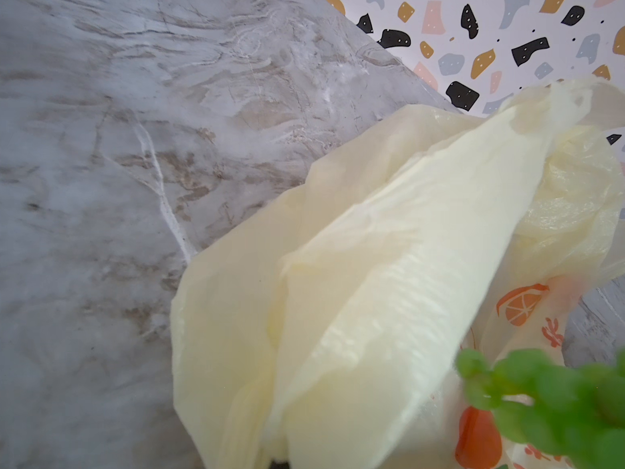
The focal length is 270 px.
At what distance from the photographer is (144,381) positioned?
12.5cm

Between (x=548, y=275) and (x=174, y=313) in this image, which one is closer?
(x=174, y=313)

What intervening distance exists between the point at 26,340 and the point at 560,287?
1.063ft

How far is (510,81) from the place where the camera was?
431mm

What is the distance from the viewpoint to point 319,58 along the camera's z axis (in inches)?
12.01

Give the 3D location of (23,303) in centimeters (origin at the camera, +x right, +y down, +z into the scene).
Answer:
(-12.4, 2.8, 11.8)

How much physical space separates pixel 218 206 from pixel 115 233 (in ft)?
0.185

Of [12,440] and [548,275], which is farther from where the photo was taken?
[548,275]

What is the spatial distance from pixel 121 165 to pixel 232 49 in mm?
150

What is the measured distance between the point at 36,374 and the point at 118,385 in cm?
2.9

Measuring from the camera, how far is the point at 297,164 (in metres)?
0.224

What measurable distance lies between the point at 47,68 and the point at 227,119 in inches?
4.04

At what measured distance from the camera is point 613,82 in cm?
40.4

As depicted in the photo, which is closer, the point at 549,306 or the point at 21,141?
the point at 21,141

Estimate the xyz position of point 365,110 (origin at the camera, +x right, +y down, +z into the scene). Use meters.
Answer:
(0.060, -0.131, 0.306)

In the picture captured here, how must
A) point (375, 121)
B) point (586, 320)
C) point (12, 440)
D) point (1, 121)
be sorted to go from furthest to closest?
point (586, 320) → point (375, 121) → point (1, 121) → point (12, 440)

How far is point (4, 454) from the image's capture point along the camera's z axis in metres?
0.099

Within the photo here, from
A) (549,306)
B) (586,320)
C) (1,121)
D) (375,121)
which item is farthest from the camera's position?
(586,320)

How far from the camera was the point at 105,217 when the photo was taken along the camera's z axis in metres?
0.146

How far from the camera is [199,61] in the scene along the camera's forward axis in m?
0.222

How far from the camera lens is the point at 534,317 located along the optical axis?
188mm

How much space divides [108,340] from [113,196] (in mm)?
72

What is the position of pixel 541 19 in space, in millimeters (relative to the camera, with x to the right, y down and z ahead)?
(317, -278, 373)
